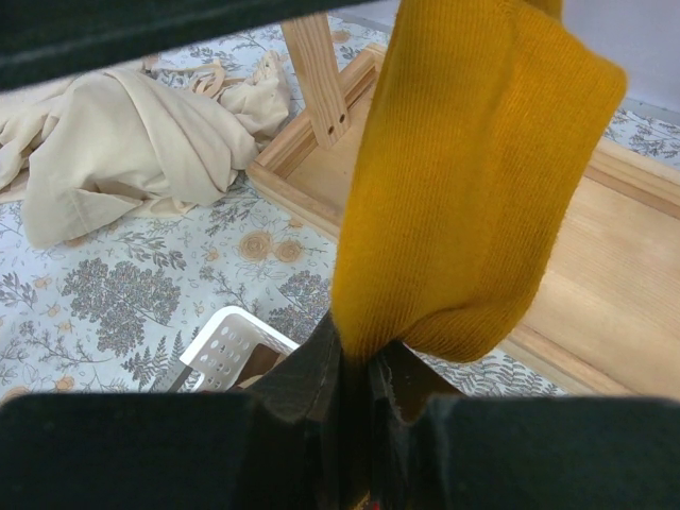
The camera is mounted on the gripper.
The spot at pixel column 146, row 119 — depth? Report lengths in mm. 463 mm, roughly.
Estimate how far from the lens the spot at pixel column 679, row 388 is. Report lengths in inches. About 15.4 in from the camera.
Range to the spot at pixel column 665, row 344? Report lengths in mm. 408 mm.
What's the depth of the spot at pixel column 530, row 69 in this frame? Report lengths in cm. Approximately 11.4 cm.
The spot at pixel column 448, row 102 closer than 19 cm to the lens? yes
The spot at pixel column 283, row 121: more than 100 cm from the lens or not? no
